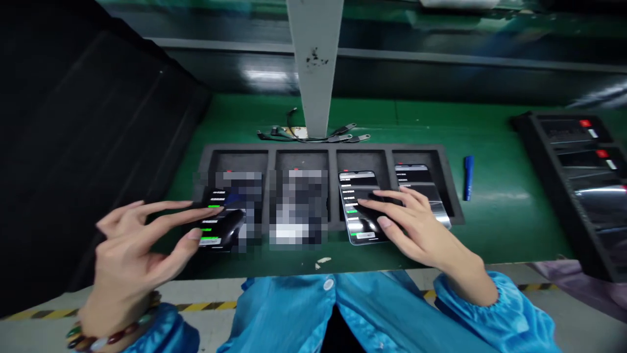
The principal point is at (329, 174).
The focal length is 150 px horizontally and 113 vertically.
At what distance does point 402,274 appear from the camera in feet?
1.236

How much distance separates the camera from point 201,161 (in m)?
0.284

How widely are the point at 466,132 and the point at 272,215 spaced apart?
1.716 feet

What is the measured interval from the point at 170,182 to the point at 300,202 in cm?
25.0

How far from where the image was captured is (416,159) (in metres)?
0.340

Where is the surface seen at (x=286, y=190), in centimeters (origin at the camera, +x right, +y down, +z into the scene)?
(-7.8, 3.8, 27.8)

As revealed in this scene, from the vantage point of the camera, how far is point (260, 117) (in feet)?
1.242

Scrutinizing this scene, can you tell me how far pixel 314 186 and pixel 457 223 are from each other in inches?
11.42

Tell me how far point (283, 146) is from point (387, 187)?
23.5cm

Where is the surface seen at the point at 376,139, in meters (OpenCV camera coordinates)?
(0.111, -0.111, 0.359)

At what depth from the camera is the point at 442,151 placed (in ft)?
1.073

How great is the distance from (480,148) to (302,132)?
434 mm

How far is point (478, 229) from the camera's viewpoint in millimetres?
324

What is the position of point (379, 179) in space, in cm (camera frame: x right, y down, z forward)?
(10.5, 1.3, 31.6)

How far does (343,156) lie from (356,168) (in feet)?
0.144

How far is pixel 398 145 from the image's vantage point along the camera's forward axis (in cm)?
32.7

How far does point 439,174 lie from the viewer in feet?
1.078

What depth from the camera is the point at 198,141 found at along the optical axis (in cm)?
30.9
